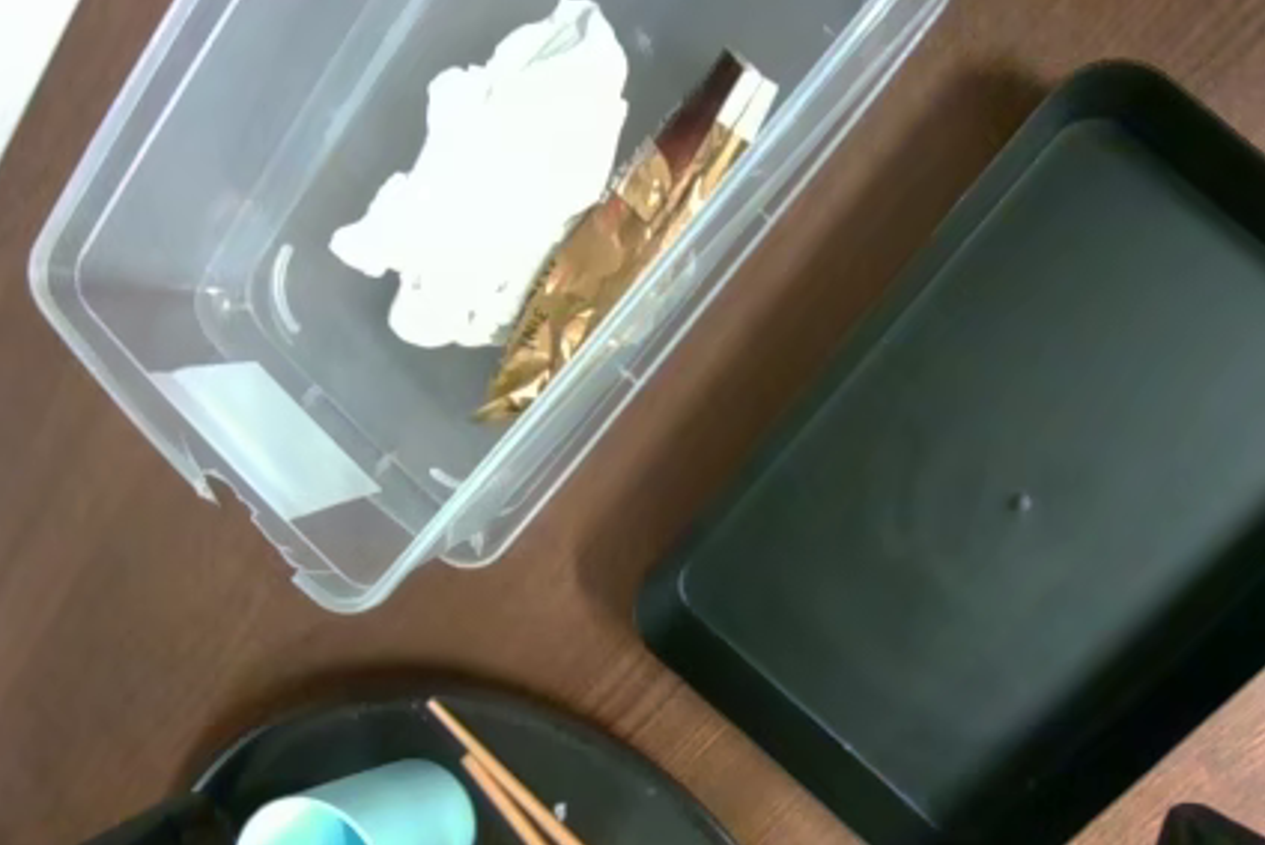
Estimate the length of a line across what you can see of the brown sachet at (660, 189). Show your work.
Real size ≈ 15.9 cm
Opposite edges: (486, 392), (759, 75)
Apparent size = √((759 - 486)² + (392 - 75)²) = 418 px
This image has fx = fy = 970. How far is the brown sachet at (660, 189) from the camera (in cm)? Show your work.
Depth = focal length × real size / apparent size = 970 × 15.9 / 418 = 36.9 cm
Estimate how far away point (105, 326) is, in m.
0.363
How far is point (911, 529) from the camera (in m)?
0.396
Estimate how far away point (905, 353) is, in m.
0.386
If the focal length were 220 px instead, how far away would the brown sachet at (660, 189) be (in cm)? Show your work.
Depth = focal length × real size / apparent size = 220 × 15.9 / 418 = 8.4 cm
